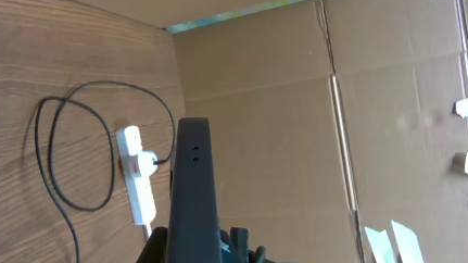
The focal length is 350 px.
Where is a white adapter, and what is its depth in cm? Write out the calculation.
Pixel: (137, 159)
Edge pixels: (132, 125), (151, 221)
Size in pixels = sqrt((151 - 132)^2 + (221 - 125)^2) = 98 px
Actual size: about 21.1 cm
Distance = focal length * actual size / size in pixels = 350 * 21.1 / 98 = 75.4 cm
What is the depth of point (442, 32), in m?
0.871
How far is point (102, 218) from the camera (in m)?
0.649
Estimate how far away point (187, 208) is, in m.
0.085
